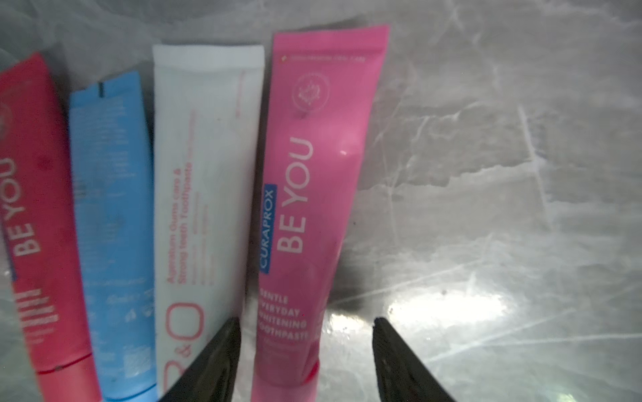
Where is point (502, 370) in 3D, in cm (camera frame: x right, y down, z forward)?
(8.9, 7.3, 10.4)

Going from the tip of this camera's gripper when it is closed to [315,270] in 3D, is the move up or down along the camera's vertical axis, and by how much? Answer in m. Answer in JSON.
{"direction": "up", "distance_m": 0.026}

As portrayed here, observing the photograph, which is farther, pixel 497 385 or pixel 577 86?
pixel 497 385

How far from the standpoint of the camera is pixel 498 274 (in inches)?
3.85

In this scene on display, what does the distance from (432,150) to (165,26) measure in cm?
12.4

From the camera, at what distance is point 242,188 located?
9.2 cm

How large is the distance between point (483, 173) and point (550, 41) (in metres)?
0.048

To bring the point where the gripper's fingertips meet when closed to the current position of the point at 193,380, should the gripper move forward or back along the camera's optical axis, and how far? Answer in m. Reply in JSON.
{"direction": "back", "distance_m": 0.031}

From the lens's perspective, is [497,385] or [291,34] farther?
[497,385]

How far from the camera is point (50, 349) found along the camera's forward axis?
0.321 feet

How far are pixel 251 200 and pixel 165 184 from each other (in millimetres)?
34

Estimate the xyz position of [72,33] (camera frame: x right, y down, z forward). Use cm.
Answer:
(-10.9, -7.2, 10.1)

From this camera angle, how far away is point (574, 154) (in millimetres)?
88

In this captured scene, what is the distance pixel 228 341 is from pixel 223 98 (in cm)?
8.6

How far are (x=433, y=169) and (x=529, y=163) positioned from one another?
3.7cm

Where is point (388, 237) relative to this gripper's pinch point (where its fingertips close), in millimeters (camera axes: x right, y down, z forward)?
(34, -35, 6)

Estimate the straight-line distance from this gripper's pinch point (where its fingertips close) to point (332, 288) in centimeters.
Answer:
1.9

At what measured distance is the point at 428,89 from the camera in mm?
89

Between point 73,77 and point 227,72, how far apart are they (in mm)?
80

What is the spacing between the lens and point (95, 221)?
9.5cm

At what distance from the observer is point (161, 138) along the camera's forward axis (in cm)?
9.1

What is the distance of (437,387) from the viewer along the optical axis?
6.1 centimetres

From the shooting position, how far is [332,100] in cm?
8.0

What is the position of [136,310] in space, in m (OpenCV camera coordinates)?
(-0.074, 0.043, 0.095)
